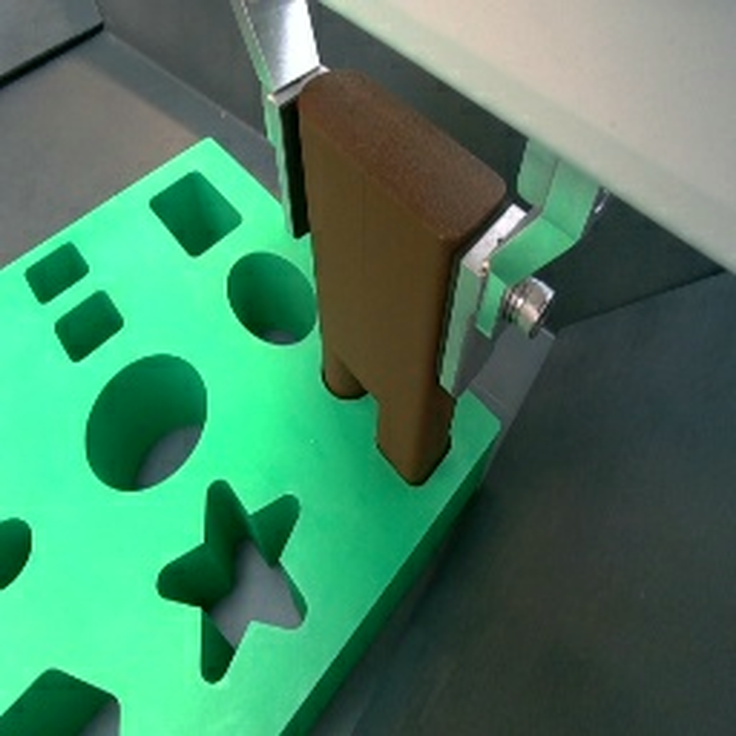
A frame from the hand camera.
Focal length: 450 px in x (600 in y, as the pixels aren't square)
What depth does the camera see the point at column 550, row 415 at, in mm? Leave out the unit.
230
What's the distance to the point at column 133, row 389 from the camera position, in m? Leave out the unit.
0.219
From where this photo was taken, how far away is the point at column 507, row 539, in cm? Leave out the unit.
19.4
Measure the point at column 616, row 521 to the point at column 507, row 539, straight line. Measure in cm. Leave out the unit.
4.6
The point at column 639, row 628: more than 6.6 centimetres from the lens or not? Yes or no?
yes
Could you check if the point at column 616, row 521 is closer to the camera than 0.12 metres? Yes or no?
no
